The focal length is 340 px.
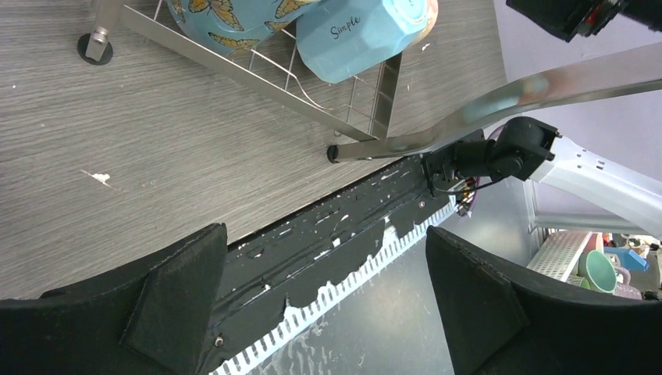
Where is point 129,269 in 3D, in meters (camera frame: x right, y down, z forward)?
(-0.056, 0.022, 0.092)

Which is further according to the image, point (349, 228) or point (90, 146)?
point (349, 228)

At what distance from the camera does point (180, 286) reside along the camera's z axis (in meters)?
0.103

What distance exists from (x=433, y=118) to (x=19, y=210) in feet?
1.746

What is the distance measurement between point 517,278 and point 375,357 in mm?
440

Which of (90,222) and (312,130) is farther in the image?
(312,130)

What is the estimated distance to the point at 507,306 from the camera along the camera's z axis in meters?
0.081

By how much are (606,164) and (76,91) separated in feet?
2.076

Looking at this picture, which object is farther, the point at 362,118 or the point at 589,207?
the point at 589,207

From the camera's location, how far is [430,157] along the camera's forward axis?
1.780 feet

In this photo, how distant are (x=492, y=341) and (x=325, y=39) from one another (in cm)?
28.5

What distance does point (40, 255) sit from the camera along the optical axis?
250 millimetres

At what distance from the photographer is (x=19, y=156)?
24.3 cm

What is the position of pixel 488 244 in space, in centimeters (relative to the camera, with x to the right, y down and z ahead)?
(31.8, 11.2, 67.8)

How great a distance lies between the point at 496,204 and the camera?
2.301 ft

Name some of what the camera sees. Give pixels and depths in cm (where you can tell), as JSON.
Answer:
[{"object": "butterfly mug", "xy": [226, 12]}, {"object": "light blue mug", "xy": [367, 35], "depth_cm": 28.1}]

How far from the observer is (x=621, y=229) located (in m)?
0.709

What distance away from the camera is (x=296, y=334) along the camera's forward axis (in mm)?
390
